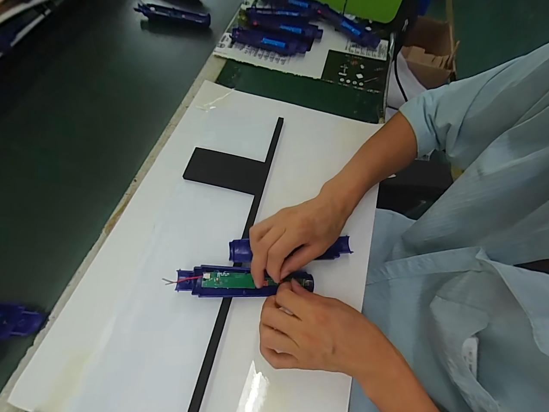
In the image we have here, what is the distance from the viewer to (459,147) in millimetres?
348

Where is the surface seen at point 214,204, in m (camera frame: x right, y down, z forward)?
(-0.094, -0.002, 0.393)

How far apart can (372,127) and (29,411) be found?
0.627 meters

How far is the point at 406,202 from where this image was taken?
3.634 feet

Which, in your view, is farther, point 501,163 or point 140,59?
point 140,59

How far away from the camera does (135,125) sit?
0.704 meters

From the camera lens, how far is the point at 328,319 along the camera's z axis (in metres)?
0.260

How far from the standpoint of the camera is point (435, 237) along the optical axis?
35.8cm

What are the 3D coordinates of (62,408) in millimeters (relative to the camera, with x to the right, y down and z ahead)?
(-234, 223, 275)

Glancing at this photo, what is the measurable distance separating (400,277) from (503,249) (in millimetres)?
165

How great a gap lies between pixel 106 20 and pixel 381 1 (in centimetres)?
72.6

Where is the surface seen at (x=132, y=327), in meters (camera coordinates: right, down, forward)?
(-0.178, 0.152, 0.312)

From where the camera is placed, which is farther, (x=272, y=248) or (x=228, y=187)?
(x=228, y=187)

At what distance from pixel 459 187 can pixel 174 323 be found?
0.399 m

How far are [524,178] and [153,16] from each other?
0.764 m

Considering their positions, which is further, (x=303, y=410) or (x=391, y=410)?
(x=303, y=410)

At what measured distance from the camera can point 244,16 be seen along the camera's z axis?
624 millimetres

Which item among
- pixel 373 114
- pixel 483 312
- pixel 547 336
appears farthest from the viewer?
pixel 373 114

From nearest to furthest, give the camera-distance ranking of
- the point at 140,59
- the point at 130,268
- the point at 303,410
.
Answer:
the point at 303,410
the point at 130,268
the point at 140,59

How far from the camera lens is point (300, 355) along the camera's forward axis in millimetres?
263

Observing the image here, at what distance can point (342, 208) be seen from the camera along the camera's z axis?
12.80 inches

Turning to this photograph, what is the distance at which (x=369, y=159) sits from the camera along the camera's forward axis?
1.226 feet

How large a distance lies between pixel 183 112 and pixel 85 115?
1.175 ft
